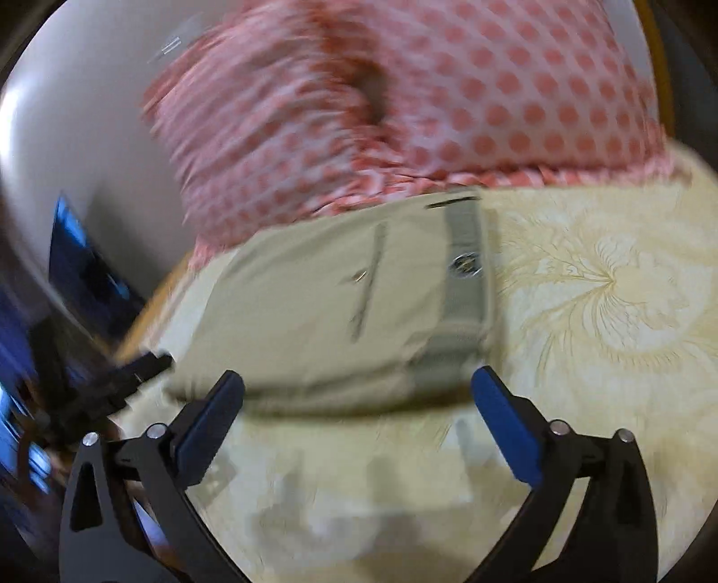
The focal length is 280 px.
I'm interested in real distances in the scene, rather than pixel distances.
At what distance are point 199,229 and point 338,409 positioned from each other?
20.01 inches

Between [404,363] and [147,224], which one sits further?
[147,224]

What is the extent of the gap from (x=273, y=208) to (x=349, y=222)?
0.623ft

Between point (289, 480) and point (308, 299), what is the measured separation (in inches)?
6.24

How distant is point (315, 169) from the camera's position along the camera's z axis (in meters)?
0.373

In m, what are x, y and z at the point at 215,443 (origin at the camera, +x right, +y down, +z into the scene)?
(-0.050, 0.052, 0.076)

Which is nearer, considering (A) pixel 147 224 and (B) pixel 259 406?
(B) pixel 259 406

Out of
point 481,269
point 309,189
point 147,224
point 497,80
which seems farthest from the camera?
point 147,224

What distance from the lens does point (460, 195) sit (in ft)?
0.787

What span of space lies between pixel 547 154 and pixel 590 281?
0.185 metres

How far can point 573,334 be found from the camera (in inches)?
5.56

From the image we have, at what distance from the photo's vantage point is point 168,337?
38.6 centimetres

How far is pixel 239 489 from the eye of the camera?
161 mm

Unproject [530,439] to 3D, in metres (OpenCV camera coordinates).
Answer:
(0.050, 0.043, 0.060)

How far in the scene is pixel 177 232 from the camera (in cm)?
71.6

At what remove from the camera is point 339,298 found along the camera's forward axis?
234 millimetres

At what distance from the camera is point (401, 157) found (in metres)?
0.367
